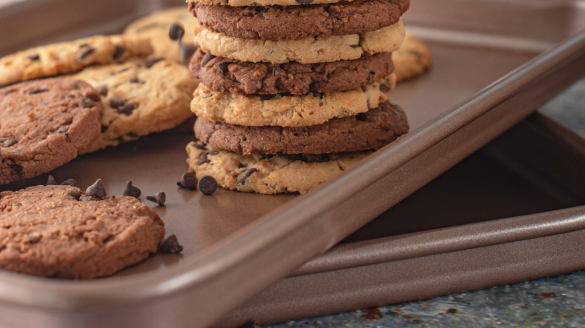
Q: distance from camera to the stack of cookies near [286, 32] (cm)? No need to be exact. Tell me briefly.
A: From the viewpoint of this photo, the stack of cookies near [286, 32] is 43 cm away.
Q: How long is the chocolate cookie near [305, 17] physically (cm)? No need to be exact. Tell me briefly.
A: The real-world length of the chocolate cookie near [305, 17] comes to approximately 7 cm.
